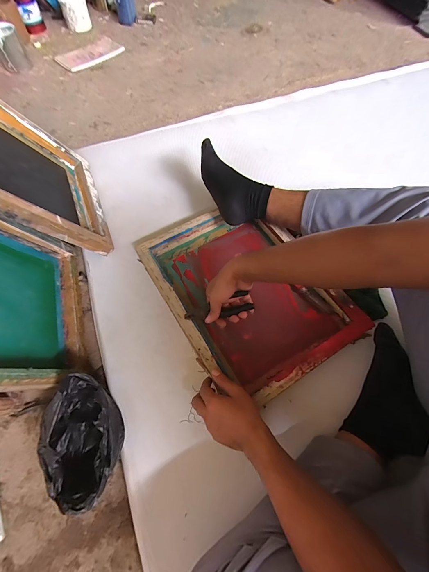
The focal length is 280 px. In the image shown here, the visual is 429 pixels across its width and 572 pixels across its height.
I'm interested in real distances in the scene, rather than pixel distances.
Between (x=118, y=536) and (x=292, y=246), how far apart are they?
1.910 ft

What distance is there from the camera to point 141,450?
516mm

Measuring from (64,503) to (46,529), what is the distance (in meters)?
0.132

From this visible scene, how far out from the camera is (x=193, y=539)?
46.4 centimetres

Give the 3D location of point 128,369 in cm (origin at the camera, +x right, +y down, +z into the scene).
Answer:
(-17.9, 17.3, 57.6)

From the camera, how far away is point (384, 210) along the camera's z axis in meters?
0.533

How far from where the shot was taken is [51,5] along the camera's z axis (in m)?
1.150

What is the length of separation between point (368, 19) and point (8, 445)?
192.1cm

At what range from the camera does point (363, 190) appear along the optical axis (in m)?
0.564

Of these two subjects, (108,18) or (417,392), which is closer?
(417,392)

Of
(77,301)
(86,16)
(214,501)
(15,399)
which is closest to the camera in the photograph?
(214,501)

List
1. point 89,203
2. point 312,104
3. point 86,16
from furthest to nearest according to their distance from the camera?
point 86,16
point 312,104
point 89,203

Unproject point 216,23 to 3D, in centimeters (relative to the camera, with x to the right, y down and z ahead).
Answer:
(0.8, -114.7, 118.3)

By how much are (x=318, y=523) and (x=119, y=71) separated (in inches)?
56.74

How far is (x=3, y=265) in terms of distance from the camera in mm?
541

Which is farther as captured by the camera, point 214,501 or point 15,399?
point 15,399

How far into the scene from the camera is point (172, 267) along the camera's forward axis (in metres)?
0.688

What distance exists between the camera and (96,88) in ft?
3.329

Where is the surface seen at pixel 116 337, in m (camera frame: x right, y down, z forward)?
(-0.216, 0.112, 0.605)

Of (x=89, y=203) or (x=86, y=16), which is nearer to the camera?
(x=89, y=203)

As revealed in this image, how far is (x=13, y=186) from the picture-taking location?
56.4 cm

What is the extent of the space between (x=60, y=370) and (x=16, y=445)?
7.06 inches

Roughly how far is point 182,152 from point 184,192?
0.142m
